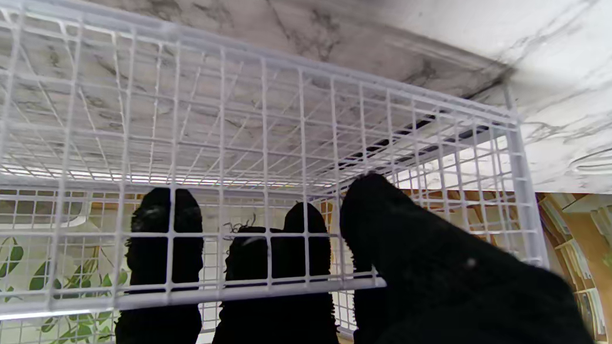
### Does the camera see the surface at (476,57) from a shorter distance than the surface at (366,28)?
[1] No
[2] Yes
1

### Give me the range from the camera to the surface at (357,61).
[1] 79 millimeters
[2] 163 millimeters
2

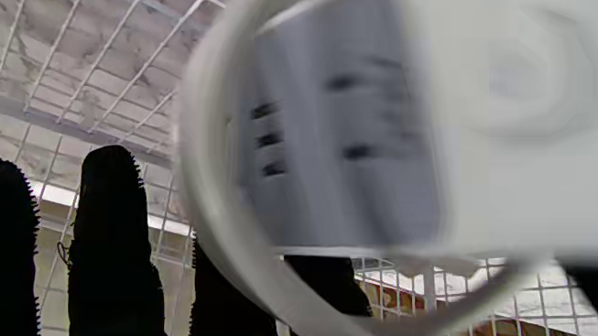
### Does the camera see the surface at (100,129) from a shorter distance than the surface at (87,50)?
[1] No
[2] Yes
1

### Give me the range from the camera to the surface at (59,111).
[1] 113 millimeters
[2] 245 millimeters
2

